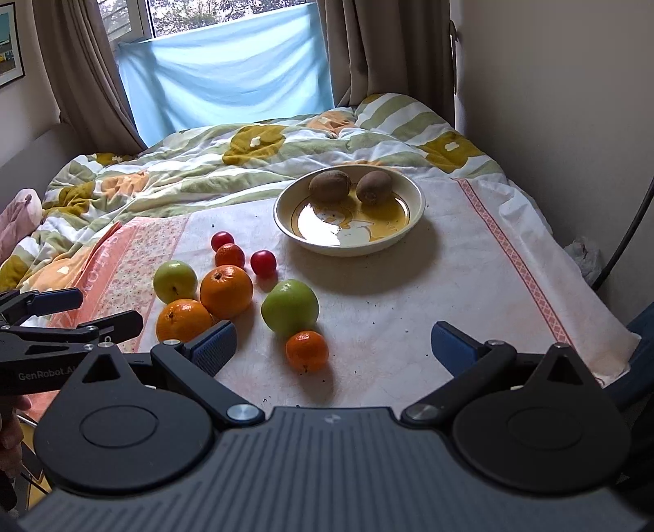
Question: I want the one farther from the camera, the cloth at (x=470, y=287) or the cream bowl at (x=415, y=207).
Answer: The cream bowl is more distant.

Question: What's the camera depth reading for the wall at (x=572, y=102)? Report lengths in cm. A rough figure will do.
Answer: Estimated at 59 centimetres.

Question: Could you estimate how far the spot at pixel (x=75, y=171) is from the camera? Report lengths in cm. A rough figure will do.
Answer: Roughly 104 centimetres.

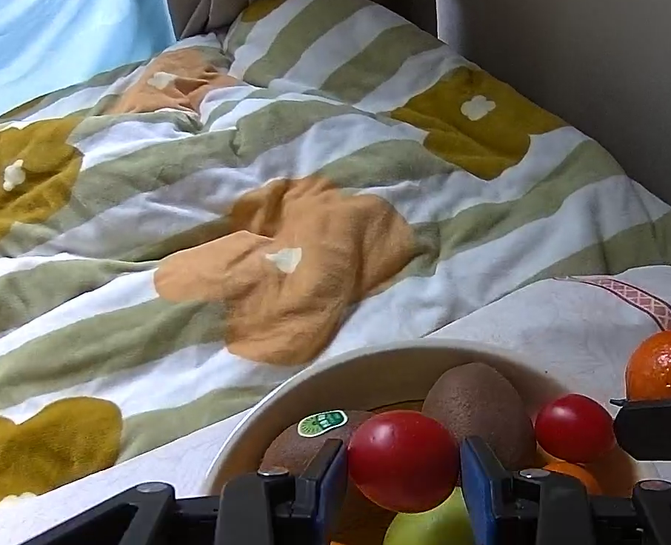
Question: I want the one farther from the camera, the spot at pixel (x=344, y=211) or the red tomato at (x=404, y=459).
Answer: The spot at pixel (x=344, y=211) is more distant.

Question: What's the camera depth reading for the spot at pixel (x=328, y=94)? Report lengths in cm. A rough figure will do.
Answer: Estimated at 89 centimetres.

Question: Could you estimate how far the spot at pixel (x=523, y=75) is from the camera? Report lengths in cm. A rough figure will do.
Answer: Roughly 106 centimetres.

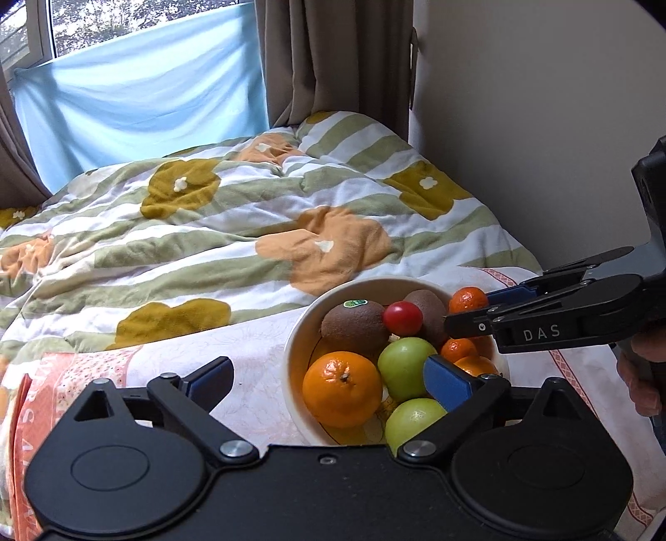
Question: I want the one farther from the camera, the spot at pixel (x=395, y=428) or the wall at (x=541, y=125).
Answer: The wall at (x=541, y=125) is more distant.

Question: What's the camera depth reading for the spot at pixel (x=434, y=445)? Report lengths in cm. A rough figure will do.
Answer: Estimated at 6 centimetres.

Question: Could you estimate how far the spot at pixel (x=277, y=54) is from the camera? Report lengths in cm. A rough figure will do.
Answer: Roughly 86 centimetres.

